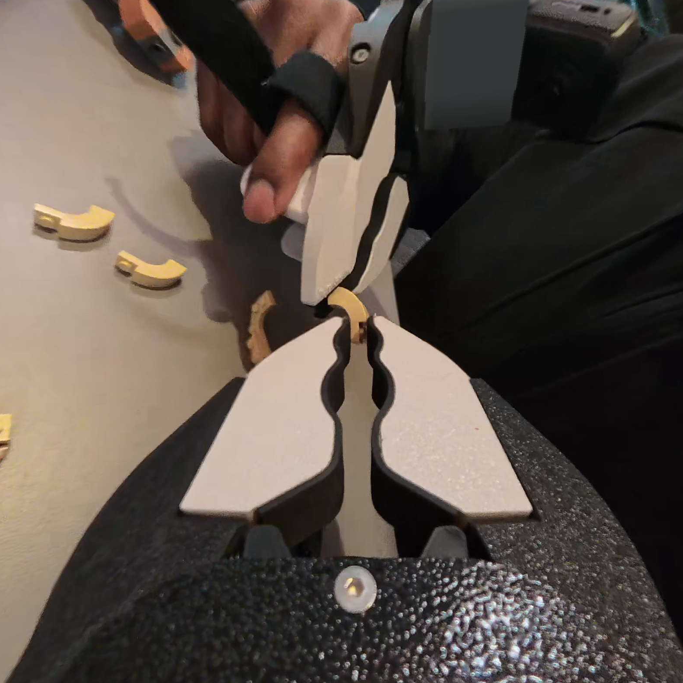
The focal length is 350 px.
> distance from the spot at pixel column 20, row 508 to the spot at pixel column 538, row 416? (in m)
0.252
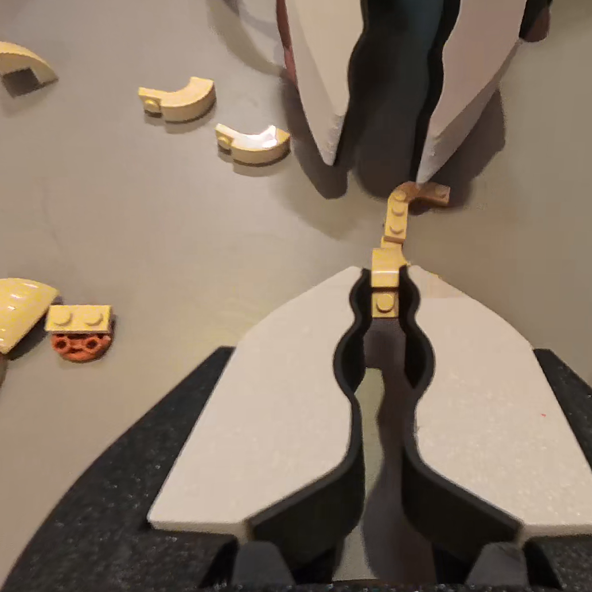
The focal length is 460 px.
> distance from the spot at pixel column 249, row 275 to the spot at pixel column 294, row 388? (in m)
0.086
